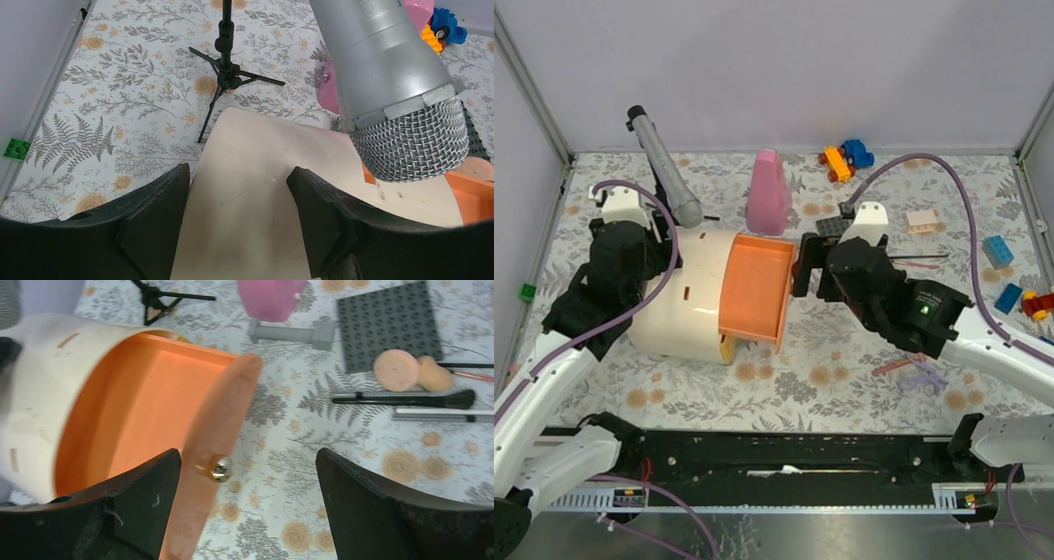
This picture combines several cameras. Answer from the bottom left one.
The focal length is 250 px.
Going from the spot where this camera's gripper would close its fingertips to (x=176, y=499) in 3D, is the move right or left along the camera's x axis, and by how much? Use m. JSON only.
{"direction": "left", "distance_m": 0.050}

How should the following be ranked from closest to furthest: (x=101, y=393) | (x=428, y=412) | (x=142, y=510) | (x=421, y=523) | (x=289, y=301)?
(x=421, y=523), (x=142, y=510), (x=101, y=393), (x=428, y=412), (x=289, y=301)

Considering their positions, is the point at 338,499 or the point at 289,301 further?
the point at 289,301

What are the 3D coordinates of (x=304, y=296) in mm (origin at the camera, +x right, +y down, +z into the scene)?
(94, -219, 435)

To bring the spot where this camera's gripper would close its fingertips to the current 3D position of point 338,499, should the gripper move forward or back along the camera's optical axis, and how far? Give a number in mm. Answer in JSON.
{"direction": "back", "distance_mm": 38}

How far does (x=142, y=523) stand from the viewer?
0.097m

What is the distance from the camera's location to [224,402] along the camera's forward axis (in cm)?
19.9

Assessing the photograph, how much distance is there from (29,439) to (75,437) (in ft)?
0.120

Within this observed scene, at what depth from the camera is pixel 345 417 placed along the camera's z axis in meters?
0.373

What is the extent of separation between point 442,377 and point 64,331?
430 mm

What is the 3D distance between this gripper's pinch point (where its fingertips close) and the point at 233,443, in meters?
0.091

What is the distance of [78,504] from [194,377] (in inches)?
7.87

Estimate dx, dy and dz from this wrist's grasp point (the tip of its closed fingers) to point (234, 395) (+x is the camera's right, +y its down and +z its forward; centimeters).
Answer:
(-1.2, -4.1, 6.1)

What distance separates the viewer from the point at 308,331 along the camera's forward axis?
15.42 inches

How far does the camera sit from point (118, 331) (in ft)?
0.743

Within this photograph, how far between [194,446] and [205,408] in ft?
0.088

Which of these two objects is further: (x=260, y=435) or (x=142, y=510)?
(x=260, y=435)

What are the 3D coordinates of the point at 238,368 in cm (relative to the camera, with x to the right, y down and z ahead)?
(-0.9, -4.3, 20.1)

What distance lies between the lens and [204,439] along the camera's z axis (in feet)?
0.613

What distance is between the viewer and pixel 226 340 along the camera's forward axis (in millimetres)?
463

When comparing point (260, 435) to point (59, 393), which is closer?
point (59, 393)

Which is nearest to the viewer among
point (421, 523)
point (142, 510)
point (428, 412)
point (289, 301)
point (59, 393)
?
point (421, 523)

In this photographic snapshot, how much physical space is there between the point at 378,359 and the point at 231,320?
0.264m

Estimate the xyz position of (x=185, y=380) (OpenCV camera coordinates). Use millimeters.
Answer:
(-66, -43, 259)

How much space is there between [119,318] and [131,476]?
580 mm

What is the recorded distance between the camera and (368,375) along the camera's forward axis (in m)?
0.375

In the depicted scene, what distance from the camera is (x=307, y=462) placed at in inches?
14.80
